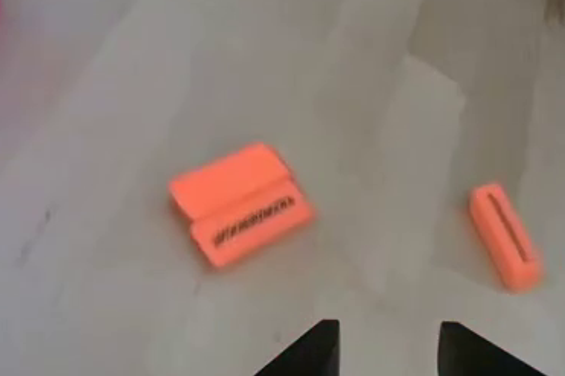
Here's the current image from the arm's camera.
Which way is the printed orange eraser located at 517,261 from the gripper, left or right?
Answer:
For the printed orange eraser located at 517,261, it's right.
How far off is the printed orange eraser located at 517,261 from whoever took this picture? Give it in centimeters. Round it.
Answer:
26 cm or so.
